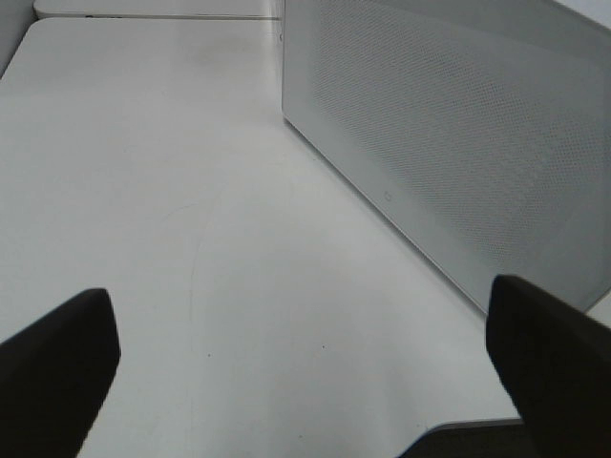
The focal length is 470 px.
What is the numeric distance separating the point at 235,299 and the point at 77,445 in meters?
0.298

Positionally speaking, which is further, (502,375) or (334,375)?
(334,375)

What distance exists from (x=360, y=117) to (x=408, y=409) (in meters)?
0.239

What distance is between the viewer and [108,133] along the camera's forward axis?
0.523m

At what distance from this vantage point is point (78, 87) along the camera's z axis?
573mm

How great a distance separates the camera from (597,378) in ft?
0.268

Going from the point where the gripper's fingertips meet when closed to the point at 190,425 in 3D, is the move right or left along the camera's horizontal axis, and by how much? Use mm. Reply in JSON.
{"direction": "left", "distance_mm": 80}

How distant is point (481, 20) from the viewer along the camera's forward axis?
0.911 ft

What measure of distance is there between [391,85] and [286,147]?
18.0 centimetres

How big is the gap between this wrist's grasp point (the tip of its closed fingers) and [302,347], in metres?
0.265

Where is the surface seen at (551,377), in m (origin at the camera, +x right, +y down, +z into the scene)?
(0.050, 0.034, 0.096)

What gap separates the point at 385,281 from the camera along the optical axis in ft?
1.363

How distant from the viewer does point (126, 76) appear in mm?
590

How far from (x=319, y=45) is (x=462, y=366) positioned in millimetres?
296

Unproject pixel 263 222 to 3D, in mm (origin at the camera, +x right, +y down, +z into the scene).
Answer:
(-39, 14, 452)

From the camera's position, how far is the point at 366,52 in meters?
0.375

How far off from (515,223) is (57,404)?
298mm

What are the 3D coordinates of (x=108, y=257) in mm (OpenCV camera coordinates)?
(-173, 44, 421)

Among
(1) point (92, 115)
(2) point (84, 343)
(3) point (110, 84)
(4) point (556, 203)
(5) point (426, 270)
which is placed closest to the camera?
(2) point (84, 343)

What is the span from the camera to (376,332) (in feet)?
1.261

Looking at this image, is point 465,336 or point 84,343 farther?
point 465,336

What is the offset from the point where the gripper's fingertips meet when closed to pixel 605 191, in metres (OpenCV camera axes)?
(0.164, -0.041, 0.137)

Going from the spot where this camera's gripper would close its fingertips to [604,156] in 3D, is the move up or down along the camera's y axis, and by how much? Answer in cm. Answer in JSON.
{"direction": "up", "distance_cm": 5.9}

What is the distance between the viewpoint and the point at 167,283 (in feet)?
1.330

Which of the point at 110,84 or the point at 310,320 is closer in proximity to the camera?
the point at 310,320

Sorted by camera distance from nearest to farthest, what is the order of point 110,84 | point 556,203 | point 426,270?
point 556,203, point 426,270, point 110,84

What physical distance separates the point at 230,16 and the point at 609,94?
0.570 m
